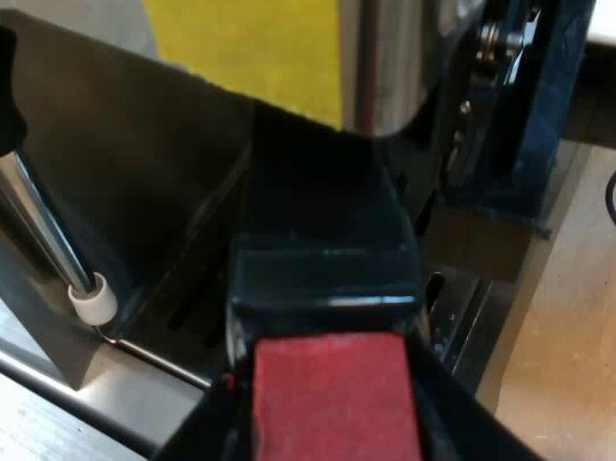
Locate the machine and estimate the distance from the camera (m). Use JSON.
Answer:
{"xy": [154, 168], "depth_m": 0.239}

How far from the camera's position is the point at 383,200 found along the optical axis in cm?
9.8

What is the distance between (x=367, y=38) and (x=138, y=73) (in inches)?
6.06

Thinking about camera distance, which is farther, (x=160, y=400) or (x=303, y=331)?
(x=160, y=400)

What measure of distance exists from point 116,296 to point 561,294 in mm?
200

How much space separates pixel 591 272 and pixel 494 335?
102 millimetres

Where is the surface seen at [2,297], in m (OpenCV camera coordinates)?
(-0.090, 0.020, 0.205)

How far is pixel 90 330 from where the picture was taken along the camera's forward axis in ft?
0.791

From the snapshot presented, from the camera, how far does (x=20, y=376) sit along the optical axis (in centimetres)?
25.0

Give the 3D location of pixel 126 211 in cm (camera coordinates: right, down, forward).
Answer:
(-6.0, -0.6, 23.2)

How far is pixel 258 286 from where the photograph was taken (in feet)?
0.287

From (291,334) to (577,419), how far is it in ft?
0.776

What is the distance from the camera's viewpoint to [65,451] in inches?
9.19

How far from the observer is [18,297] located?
208 mm

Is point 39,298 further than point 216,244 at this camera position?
No

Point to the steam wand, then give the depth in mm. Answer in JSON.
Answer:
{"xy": [45, 236], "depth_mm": 196}

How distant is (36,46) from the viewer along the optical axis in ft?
0.563

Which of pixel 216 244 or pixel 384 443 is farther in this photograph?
pixel 216 244

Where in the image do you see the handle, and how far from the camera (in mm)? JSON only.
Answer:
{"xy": [324, 254], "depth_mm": 90}

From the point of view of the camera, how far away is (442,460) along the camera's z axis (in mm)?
80
